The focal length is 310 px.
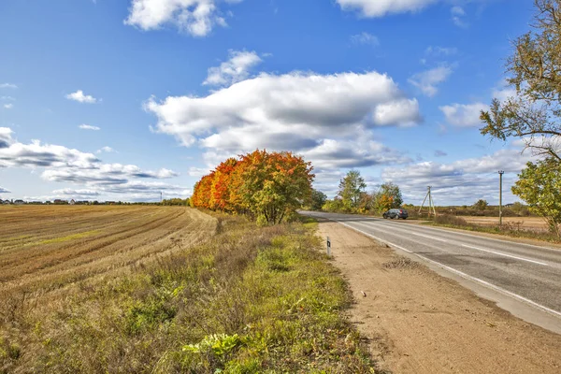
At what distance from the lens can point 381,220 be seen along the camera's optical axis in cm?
4012

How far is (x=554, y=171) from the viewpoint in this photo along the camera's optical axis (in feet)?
61.0

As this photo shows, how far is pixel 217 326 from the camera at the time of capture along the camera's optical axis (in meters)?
5.80

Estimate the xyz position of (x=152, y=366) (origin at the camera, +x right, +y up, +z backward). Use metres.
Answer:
(-1.99, -2.80, -4.80)

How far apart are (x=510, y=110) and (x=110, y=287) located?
72.0 ft

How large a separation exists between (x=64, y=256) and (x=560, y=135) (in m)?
28.5

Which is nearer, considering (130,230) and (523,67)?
(523,67)

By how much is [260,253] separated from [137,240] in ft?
52.2

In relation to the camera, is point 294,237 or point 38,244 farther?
point 38,244

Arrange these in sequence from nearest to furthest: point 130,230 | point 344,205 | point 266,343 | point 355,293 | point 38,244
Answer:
point 266,343 < point 355,293 < point 38,244 < point 130,230 < point 344,205

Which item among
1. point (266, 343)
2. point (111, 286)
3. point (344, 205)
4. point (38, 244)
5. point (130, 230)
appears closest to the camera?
point (266, 343)

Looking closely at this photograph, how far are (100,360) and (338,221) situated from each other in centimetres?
3532

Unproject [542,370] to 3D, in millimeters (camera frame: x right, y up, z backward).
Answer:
(3473, -2433, -4090)

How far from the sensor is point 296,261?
1143 cm

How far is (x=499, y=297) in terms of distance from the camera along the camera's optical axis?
7.14 meters

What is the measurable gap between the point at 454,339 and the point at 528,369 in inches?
39.9

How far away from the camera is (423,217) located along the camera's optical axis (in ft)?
147

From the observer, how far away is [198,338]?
5.66 m

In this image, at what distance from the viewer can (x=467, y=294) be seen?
747 centimetres

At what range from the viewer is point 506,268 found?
10.0m

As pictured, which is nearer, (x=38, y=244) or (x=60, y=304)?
(x=60, y=304)

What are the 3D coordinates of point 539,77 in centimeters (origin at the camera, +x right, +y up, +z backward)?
(1350, 574, -1612)

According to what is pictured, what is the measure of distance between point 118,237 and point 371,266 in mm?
21812
